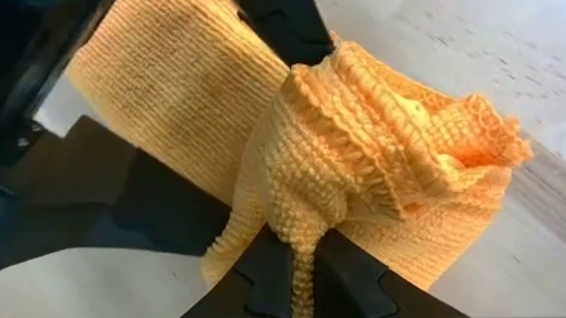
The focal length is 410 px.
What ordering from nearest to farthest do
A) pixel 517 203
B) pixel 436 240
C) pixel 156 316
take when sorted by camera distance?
1. pixel 436 240
2. pixel 517 203
3. pixel 156 316

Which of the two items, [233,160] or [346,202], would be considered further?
[233,160]

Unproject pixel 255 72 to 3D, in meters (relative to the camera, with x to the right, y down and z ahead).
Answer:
(-0.009, -0.027, 0.129)

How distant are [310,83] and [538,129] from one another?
0.289 feet

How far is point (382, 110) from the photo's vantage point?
0.089 meters

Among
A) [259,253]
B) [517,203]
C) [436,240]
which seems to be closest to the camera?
[259,253]

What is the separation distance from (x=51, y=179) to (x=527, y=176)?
13.8cm

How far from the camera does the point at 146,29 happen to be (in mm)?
136

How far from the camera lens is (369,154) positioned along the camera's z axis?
8.7 centimetres

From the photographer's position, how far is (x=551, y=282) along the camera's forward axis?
0.125 meters

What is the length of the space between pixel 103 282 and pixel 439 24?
16.3 cm

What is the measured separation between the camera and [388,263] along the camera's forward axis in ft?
0.357

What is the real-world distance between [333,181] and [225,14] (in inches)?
2.94

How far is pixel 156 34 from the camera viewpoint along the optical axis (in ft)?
0.445

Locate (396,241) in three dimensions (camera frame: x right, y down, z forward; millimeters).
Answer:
(29, 21, 107)

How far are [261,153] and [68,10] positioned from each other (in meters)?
0.049

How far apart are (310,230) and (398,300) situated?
3.1 cm

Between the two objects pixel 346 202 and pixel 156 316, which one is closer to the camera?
pixel 346 202

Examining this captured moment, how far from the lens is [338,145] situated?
0.088 meters

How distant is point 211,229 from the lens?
0.384ft

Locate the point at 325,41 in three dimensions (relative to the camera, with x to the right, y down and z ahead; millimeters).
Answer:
(10, -27, 96)

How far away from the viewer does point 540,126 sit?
0.440 ft

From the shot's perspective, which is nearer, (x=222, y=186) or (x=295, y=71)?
(x=295, y=71)
